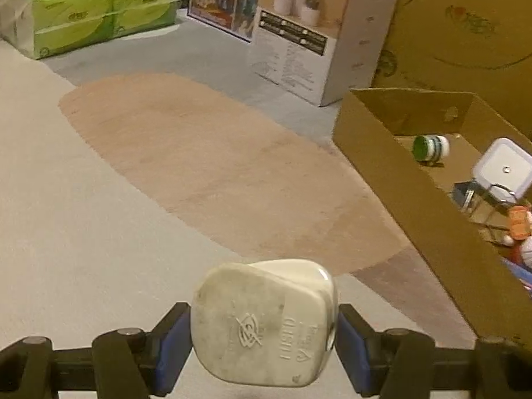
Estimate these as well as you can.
Where the scuffed white plug adapter at pixel (263,324) currently is, that's where the shallow open cardboard tray at pixel (399,182) should go; what's the move in the camera's left/right, up/down and forward/back directions? Report lengths in millimeters. Use signs: + is right and down and forward. -> -121, +59, -244
Which direction, right or left, gets the shallow open cardboard tray at pixel (399,182) over to the square white night light at pixel (507,172)? -> right
the move from the small green-capped bottle at pixel (431,147) to the square white night light at pixel (507,172) in camera left/right, up/down, forward/back? Report lengths in millimeters. Positive means right and down and forward. -> +82, +28, -31
Does the scuffed white plug adapter at pixel (263,324) measure less than 60mm in width? Return a boolean. -> true
